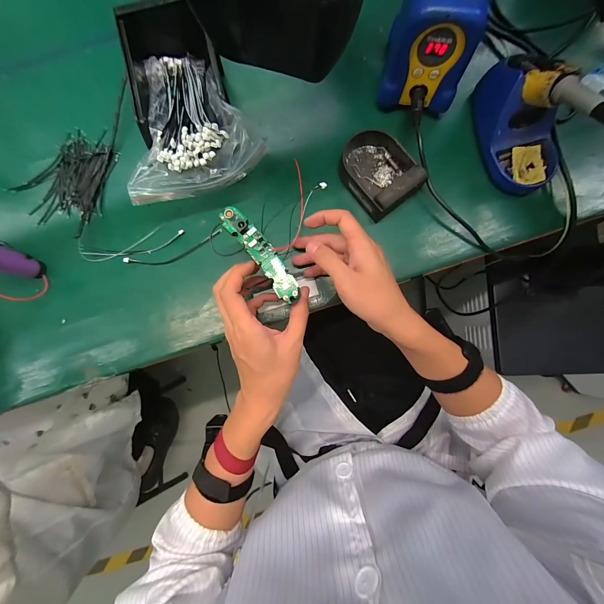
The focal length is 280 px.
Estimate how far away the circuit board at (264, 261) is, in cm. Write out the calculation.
Edge pixels: (225, 208), (297, 300)
Physical span ≈ 11.6 cm
Apparent span = √((297 − 225)² + (300 − 208)²) = 117 px
Depth = focal length × physical span / apparent span = 280 × 11.6 / 117 = 27.8 cm
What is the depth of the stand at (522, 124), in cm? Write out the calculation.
Edge pixels: (523, 55), (510, 195)
Physical span ≈ 16.5 cm
Apparent span = √((523 − 510)² + (195 − 55)²) = 141 px
Depth = focal length × physical span / apparent span = 280 × 16.5 / 141 = 32.8 cm
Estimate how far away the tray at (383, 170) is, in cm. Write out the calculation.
Edge pixels: (351, 138), (404, 201)
Physical span ≈ 10.6 cm
Apparent span = √((404 − 351)² + (201 − 138)²) = 82 px
Depth = focal length × physical span / apparent span = 280 × 10.6 / 82 = 36.2 cm
